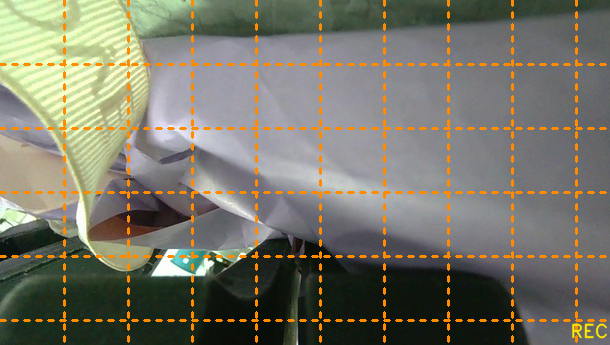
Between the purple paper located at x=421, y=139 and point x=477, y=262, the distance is 2.6 cm.
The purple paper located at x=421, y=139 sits 6.9 cm from the camera.
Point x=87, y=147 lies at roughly 9.8 cm from the camera.
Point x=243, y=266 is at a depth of 8.6 cm.
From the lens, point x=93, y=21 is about 9.4 cm away.
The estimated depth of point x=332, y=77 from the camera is 7.9 cm.
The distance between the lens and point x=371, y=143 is 7.4 cm.
